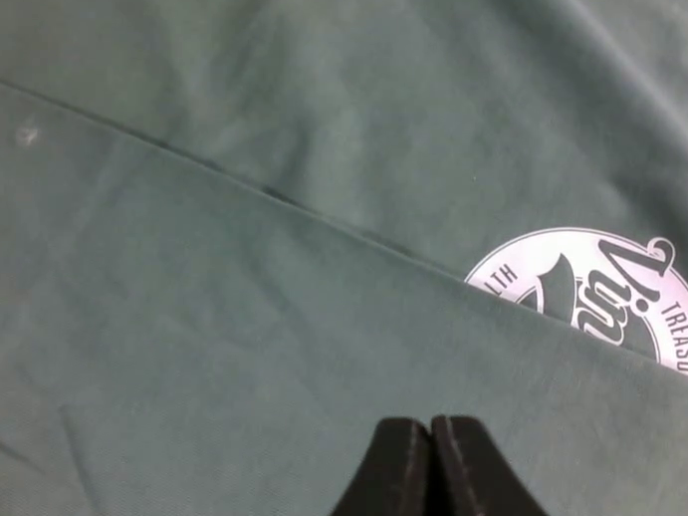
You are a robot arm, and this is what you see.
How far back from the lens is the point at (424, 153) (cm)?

approx. 29.0 cm

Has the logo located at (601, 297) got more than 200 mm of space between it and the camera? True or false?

true

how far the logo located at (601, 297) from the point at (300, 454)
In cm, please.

approx. 10.3 cm

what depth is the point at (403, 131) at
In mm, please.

approx. 292 mm

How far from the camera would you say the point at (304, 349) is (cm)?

approx. 26.8 cm

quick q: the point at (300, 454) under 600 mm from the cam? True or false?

true

